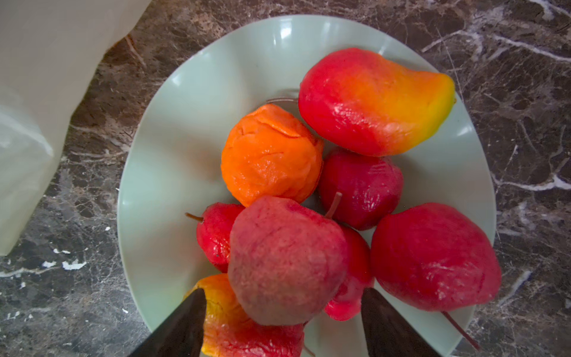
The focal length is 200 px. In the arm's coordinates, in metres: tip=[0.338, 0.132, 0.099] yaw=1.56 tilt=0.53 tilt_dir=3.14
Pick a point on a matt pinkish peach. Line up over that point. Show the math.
Matt pinkish peach: at (284, 259)
Where the gripper would land: (284, 297)
Offset right in the image ≈ 0.001 m
Offset up in the image ≈ 0.019 m
Image right, in the arm's axes = (cos(yaw), sin(yaw)) = (cos(1.56), sin(1.56)) = (0.011, 1.000)
Image up, in the arm's axes = (-sin(yaw), cos(yaw)) = (-1.000, 0.011)
Move = offset right · image right + offset up · image up = 0.001 · (0.011, 1.000) + 0.019 · (-1.000, 0.011) = (-0.019, 0.001) m
Goal = tip + move = (0.338, 0.132) + (-0.019, 0.001) = (0.319, 0.133) m
Length of the move = √((-0.019)² + 0.001²) = 0.019 m
Lined up to begin with (within 0.02 m)? 0.019 < 0.02, so yes
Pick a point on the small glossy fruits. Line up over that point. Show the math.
Small glossy fruits: at (268, 155)
Where the gripper would land: (284, 297)
Offset right in the image ≈ -0.010 m
Offset up in the image ≈ 0.067 m
Image right, in the arm's axes = (cos(yaw), sin(yaw)) = (cos(1.56), sin(1.56)) = (0.011, 1.000)
Image up, in the arm's axes = (-sin(yaw), cos(yaw)) = (-1.000, 0.011)
Move = offset right · image right + offset up · image up = -0.010 · (0.011, 1.000) + 0.067 · (-1.000, 0.011) = (-0.067, -0.009) m
Goal = tip + move = (0.338, 0.132) + (-0.067, -0.009) = (0.271, 0.123) m
Length of the move = √((-0.067)² + (-0.009)²) = 0.068 m
Lined up to begin with (within 0.02 m)? 0.068 ≥ 0.02, so no
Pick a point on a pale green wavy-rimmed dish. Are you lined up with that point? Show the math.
Pale green wavy-rimmed dish: at (172, 155)
Where the gripper would land: (284, 297)
Offset right in the image ≈ -0.075 m
Offset up in the image ≈ 0.069 m
Image right, in the arm's axes = (cos(yaw), sin(yaw)) = (cos(1.56), sin(1.56)) = (0.011, 1.000)
Image up, in the arm's axes = (-sin(yaw), cos(yaw)) = (-1.000, 0.011)
Move = offset right · image right + offset up · image up = -0.075 · (0.011, 1.000) + 0.069 · (-1.000, 0.011) = (-0.070, -0.074) m
Goal = tip + move = (0.338, 0.132) + (-0.070, -0.074) = (0.268, 0.058) m
Length of the move = √((-0.070)² + (-0.074)²) = 0.102 m
Lined up (within 0.02 m)? 0.102 ≥ 0.02, so no
